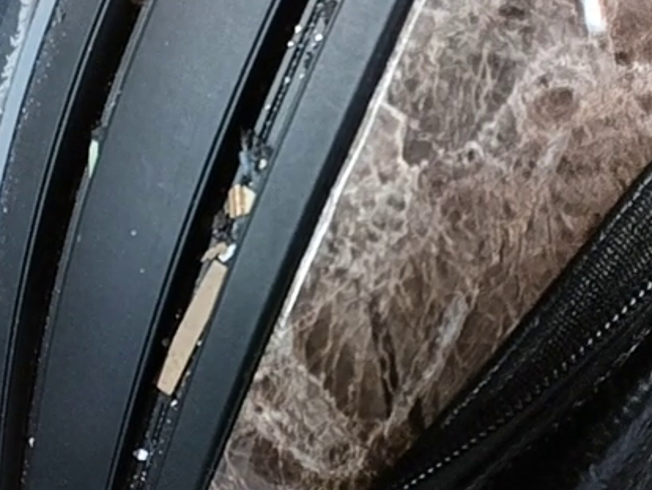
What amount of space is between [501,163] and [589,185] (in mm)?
15

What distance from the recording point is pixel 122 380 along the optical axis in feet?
0.31

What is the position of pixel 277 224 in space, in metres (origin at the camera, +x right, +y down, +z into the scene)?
(-0.008, -0.003, 0.087)

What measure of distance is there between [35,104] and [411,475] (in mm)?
95

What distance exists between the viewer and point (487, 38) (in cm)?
7.8

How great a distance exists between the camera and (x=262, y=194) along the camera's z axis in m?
0.09

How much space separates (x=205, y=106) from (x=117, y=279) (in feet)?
0.11

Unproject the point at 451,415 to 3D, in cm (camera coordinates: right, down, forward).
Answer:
(2.1, 2.9, 8.6)

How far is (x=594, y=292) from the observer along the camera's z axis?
0.255 ft

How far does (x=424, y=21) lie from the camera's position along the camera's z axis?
7.8cm

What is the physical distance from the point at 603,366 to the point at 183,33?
87mm

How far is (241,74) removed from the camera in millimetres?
83

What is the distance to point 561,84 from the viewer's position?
78 mm

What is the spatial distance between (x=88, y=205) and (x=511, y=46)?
76mm

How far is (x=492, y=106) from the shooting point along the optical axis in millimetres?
80

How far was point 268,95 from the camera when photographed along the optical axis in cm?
8.6

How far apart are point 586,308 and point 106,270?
0.269 feet

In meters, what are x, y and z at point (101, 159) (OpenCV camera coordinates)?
(-0.039, -0.015, 0.088)
